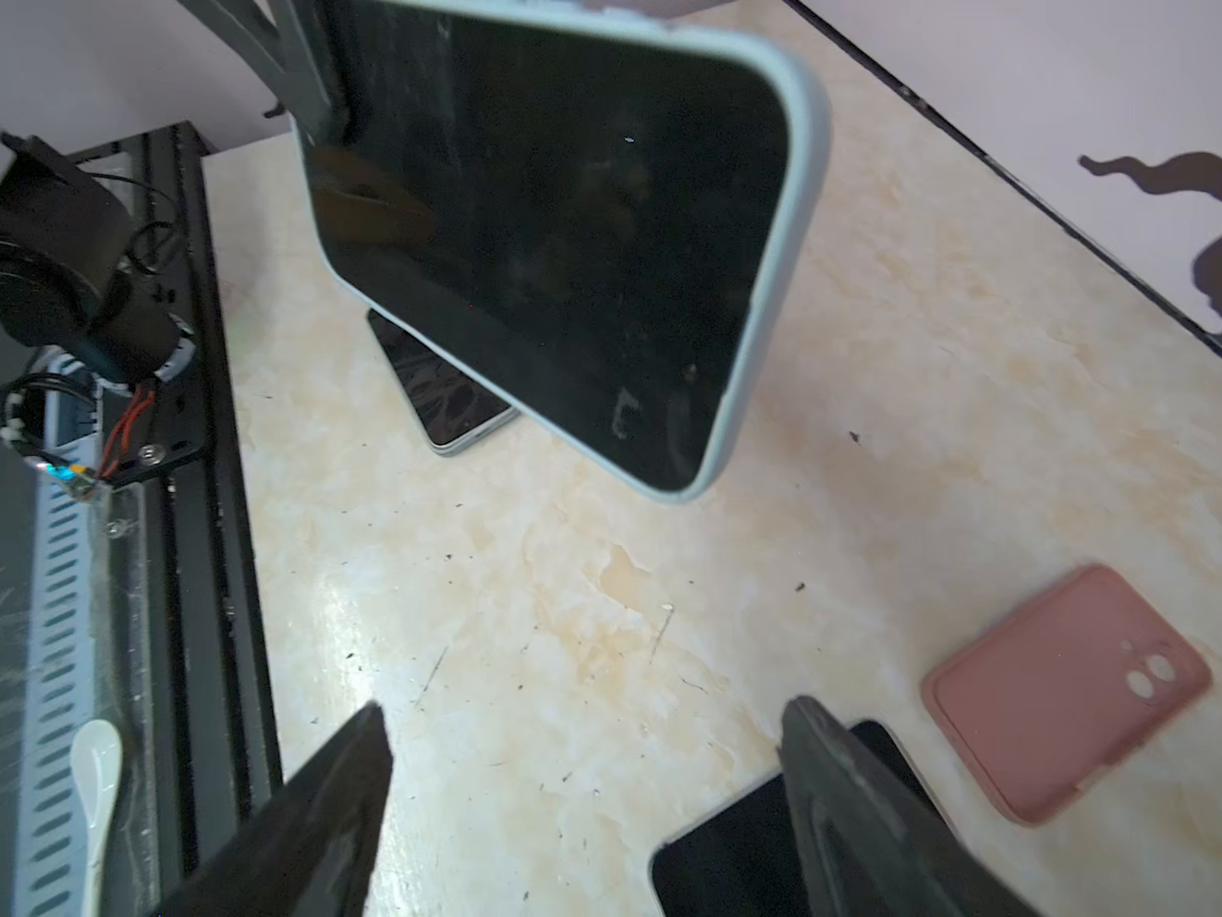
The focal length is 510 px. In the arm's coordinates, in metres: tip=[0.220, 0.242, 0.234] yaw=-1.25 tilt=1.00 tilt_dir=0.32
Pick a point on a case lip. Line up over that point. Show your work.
Case lip: pixel (755, 52)
Going straight down, the gripper lands at: (587, 760)
Error right in the image ≈ 0.019 m
Error up in the image ≈ 0.067 m
Image right, in the arm's axes = (cos(yaw), sin(yaw)) = (cos(-1.25), sin(-1.25)) = (0.315, -0.949)
Image up, in the arm's axes = (-sin(yaw), cos(yaw)) = (0.949, 0.315)
Move = error right × image right + error up × image up = 0.019 × (0.315, -0.949) + 0.067 × (0.949, 0.315) = (0.070, 0.003) m
Target = tip + move = (0.220, 0.242) + (0.070, 0.003) = (0.290, 0.245) m
Length of the move = √(0.070² + 0.003²) = 0.070 m
Lined up to begin with (within 0.02 m)? 0.070 ≥ 0.02, so no
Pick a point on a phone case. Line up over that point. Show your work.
Phone case: pixel (1056, 695)
Going straight down, the gripper lands at: (587, 760)
Error right in the image ≈ 0.266 m
Error up in the image ≈ 0.032 m
Image right, in the arm's axes = (cos(yaw), sin(yaw)) = (cos(-1.25), sin(-1.25)) = (0.315, -0.949)
Image up, in the arm's axes = (-sin(yaw), cos(yaw)) = (0.949, 0.315)
Move = error right × image right + error up × image up = 0.266 × (0.315, -0.949) + 0.032 × (0.949, 0.315) = (0.114, -0.242) m
Target = tip + move = (0.220, 0.242) + (0.114, -0.242) = (0.334, 0.000) m
Length of the move = √(0.114² + (-0.242)²) = 0.268 m
Lined up to begin with (within 0.02 m)? 0.268 ≥ 0.02, so no
